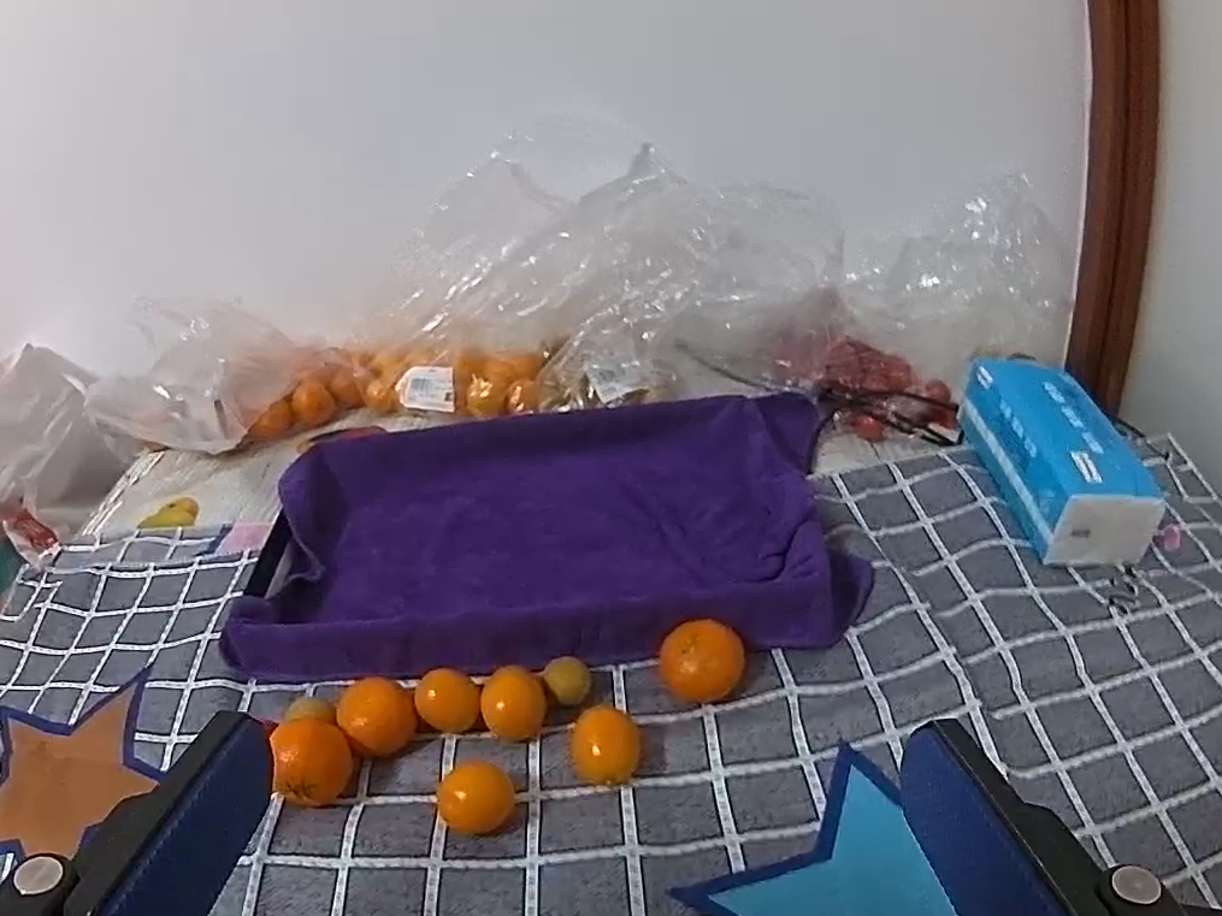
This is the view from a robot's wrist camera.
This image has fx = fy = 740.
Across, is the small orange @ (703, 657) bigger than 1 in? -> Yep
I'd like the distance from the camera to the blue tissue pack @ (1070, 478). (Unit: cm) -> 36.5 cm
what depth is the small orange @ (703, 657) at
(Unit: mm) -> 347 mm
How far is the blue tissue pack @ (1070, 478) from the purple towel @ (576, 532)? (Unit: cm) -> 30.8 cm
